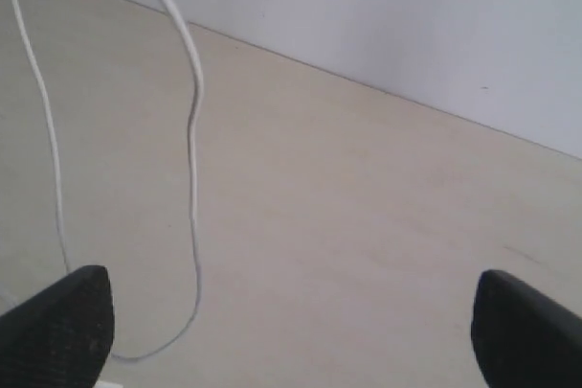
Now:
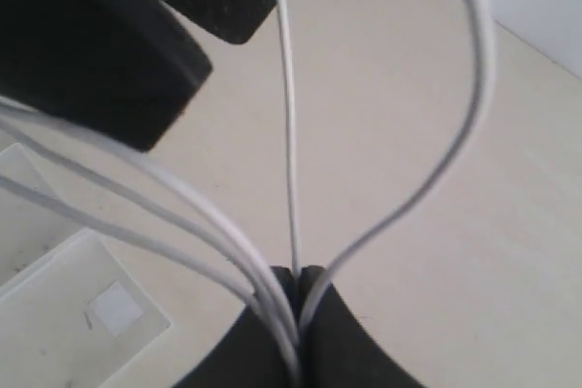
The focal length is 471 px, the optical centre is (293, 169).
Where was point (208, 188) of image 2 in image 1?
hidden
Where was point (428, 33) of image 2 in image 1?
[265, 95]
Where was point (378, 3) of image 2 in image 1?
[212, 80]
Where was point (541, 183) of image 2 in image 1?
[401, 204]
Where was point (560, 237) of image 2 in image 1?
[431, 250]
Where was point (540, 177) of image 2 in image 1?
[398, 199]
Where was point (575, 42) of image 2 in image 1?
[395, 71]
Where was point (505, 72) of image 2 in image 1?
[345, 112]
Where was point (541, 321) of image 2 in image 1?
[434, 342]
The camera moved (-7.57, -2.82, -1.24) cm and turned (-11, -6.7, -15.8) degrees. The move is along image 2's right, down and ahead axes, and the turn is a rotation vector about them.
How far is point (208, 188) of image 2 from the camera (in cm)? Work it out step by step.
In image 1: hidden, so can't triangulate
Depth by eye ≈ 38.3 cm
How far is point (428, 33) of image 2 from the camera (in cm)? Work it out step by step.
In image 1: (265, 95)
Lens distortion: small
With the camera's turn undone = (265, 95) rotated by (11, 6.7, 15.8) degrees = (355, 2)
Shift in x = 355 − 428 = -73 px
Pixels from centre = 355 − 293 = 62 px
Depth = (focal length × move right − pixels from centre × move ahead) / shift = (471 × (-7.57) − 62 × (-1.24)) / (-73) = (-3565.47 − (-76.88)) / (-73) = -3488.59 / (-73) = 47.8 cm
